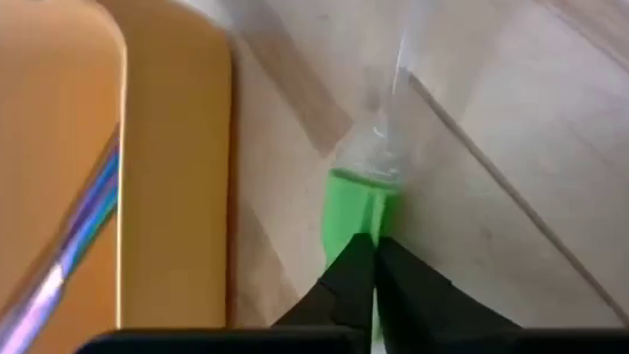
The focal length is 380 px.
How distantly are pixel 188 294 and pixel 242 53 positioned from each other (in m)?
0.102

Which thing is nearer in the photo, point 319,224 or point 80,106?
point 319,224

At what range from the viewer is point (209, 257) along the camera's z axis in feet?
0.520

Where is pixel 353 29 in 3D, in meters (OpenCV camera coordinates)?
(0.013, -0.049, 0.124)

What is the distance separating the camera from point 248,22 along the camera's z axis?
6.32 inches

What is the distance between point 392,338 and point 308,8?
114 millimetres

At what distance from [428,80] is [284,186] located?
6.8cm

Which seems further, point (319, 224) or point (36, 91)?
point (36, 91)

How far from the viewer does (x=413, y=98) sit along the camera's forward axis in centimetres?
10.9

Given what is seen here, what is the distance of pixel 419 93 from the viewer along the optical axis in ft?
0.353

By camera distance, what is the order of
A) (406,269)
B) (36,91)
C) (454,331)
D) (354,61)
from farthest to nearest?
(36,91), (354,61), (406,269), (454,331)

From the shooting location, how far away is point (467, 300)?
66mm

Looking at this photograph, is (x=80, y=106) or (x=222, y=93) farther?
(x=80, y=106)

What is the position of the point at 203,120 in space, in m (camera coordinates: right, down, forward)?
(-0.044, -0.023, 0.154)

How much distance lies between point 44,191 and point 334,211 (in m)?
0.189

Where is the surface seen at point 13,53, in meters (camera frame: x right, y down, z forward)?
(-0.152, -0.063, 0.200)

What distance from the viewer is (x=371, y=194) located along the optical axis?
0.111m

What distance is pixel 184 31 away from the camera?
0.147 meters

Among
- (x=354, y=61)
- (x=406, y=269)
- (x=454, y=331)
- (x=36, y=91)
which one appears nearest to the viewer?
(x=454, y=331)

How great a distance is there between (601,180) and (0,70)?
0.856 ft

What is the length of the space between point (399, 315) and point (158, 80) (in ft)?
0.378

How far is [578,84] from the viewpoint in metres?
0.080

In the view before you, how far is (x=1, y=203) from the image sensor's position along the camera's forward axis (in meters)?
0.211
